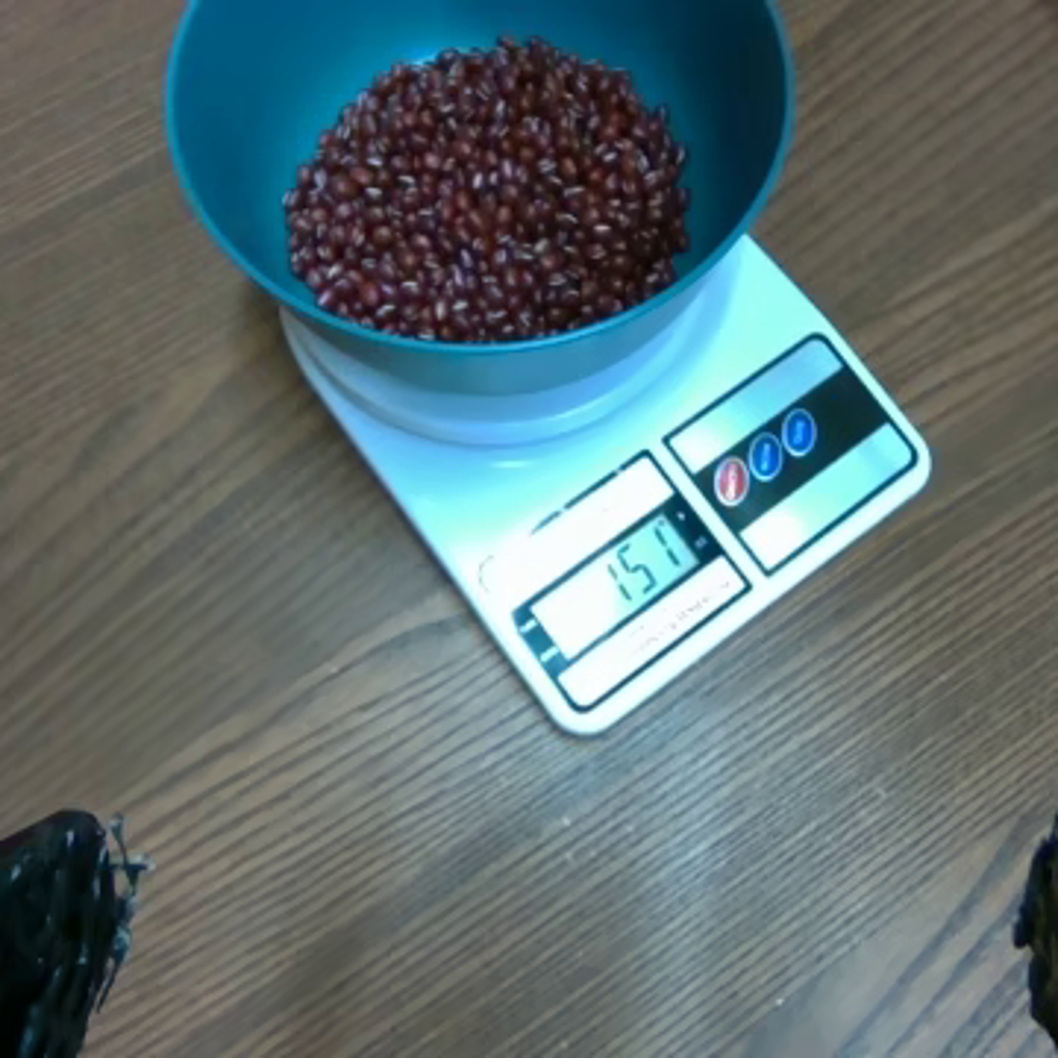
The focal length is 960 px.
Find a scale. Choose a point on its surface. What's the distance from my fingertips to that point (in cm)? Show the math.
Where the fingertips would meet: at (574, 870), depth ~ 9.5 cm
Scale: at (627, 501), depth ~ 30.3 cm
Forward = object depth - fingertip depth = 30.3 - 9.5 = 20.8 cm
Right of the fingertips ~ 1.5 cm
Down from the fingertips ~ -4.4 cm
Distance = sqrt(forward**2 + right**2 + down**2) = sqrt(20.8**2 + 1.5**2 + (-4.4)**2) = 21.3 cm
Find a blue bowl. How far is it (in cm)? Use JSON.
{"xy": [274, 63], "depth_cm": 28.7}
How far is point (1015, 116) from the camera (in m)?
0.378
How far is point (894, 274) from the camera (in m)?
0.354
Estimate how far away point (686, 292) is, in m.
0.235
